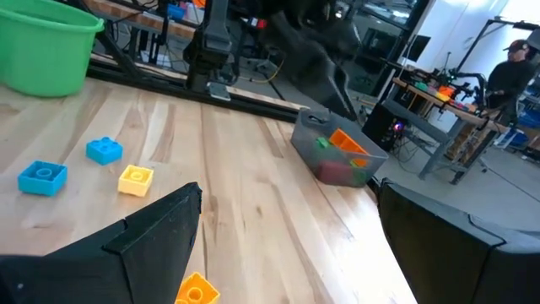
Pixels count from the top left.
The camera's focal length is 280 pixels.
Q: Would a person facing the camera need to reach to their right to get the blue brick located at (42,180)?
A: yes
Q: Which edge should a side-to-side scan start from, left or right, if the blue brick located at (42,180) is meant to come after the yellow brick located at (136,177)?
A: right
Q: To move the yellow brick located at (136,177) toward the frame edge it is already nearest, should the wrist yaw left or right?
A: right
